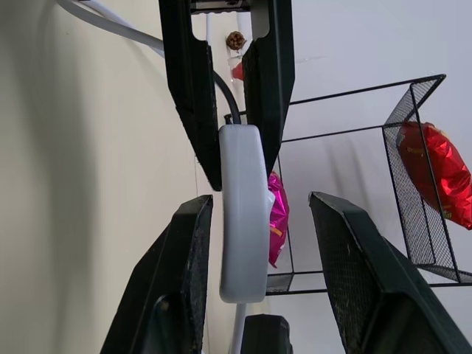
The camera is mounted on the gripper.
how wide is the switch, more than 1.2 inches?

nope

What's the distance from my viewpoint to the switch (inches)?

around 3.3 inches

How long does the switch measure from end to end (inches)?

around 2.2 inches

